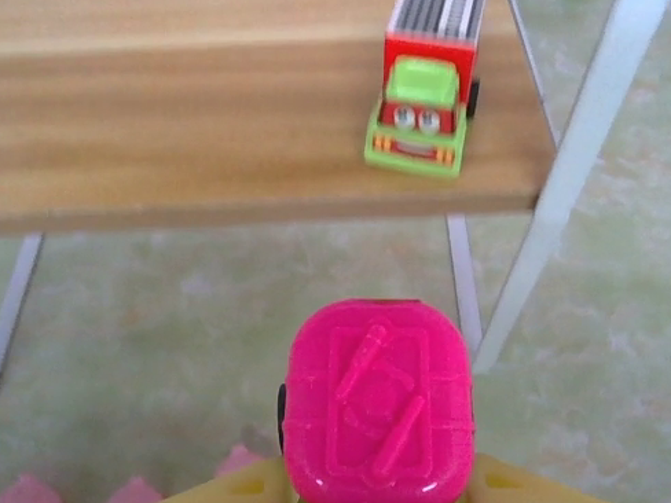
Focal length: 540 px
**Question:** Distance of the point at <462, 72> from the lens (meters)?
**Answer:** About 0.155 meters from the camera.

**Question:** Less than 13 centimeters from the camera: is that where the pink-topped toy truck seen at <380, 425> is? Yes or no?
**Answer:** Yes.

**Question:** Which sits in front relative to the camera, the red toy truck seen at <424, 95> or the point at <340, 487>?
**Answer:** The point at <340, 487> is closer to the camera.

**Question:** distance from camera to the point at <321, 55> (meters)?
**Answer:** Roughly 0.206 meters.

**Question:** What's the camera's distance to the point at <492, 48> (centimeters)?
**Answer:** Looks like 20.2 centimeters.

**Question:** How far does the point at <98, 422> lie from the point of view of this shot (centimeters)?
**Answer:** 29.8 centimeters or so.

